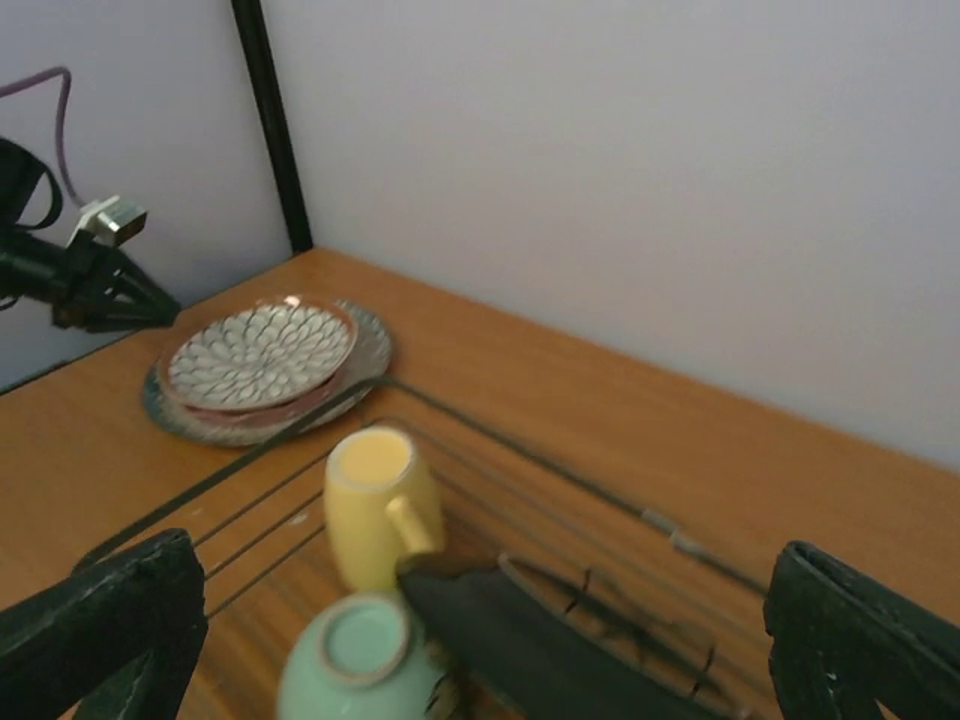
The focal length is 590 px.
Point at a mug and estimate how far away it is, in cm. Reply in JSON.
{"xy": [381, 495], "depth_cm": 36.9}
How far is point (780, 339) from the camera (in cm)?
56.6
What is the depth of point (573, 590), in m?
0.431
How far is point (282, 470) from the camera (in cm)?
55.1
